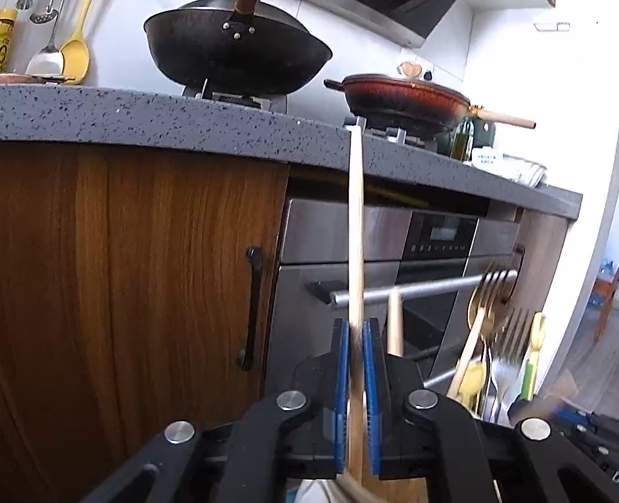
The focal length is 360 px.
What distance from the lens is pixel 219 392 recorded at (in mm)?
409

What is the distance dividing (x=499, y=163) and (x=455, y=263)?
1.349 feet

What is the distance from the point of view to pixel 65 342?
0.949 feet

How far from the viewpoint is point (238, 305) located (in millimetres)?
388

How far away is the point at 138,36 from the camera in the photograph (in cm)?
65.8

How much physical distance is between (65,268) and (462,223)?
0.575 meters

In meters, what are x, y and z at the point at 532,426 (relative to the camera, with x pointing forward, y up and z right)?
(0.061, -0.040, 0.048)

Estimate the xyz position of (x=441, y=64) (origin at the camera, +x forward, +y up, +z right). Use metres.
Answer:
(1.163, 0.714, 0.484)

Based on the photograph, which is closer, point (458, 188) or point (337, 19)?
point (458, 188)

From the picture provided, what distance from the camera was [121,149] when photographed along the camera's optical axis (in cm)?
27.2

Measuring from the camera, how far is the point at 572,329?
1.049 meters

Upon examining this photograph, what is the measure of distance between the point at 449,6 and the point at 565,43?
0.450 meters

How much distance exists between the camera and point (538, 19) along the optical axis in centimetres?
92.8

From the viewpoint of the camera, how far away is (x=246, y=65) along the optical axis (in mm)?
497

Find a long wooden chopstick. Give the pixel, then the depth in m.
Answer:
[356,224], 0.151 m

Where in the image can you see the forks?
(505,369)

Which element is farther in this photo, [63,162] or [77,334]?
[77,334]

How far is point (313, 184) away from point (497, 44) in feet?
4.051

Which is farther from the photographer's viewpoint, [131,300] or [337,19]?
[337,19]
